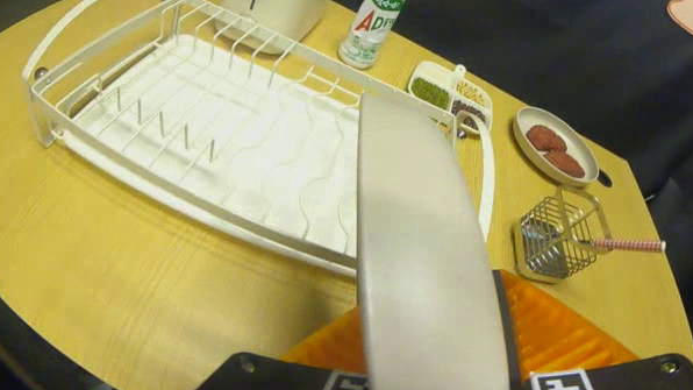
Q1. Let me know the depth of the spot at x=347, y=45. I need it in meters. Just the number.
A1. 0.522

Q2. From the spot at x=514, y=146, how far is the spot at x=395, y=79? I need it in meters. Just the number.
A2. 0.228

Q3. Determine whether the spot at x=226, y=107 or the spot at x=395, y=79 is closer to the camera.
A3. spot at x=226, y=107

Q4. Would you say the spot at x=281, y=100 sits under 0.9 m away from the camera? Write 1 for yes and 0 for no.
A4. 1

Q5. Quick one: the spot at x=155, y=164 nearer the lens than the spot at x=237, y=100? Write 1 for yes and 0 for no.
A5. 1

Q6. Less than 0.4 m between the lens and the spot at x=514, y=146? Write 1 for yes and 0 for no.
A6. 0

Q7. need distance the spot at x=226, y=107 to the spot at x=155, y=164
I need it in meters. Just the number.
A7. 0.118

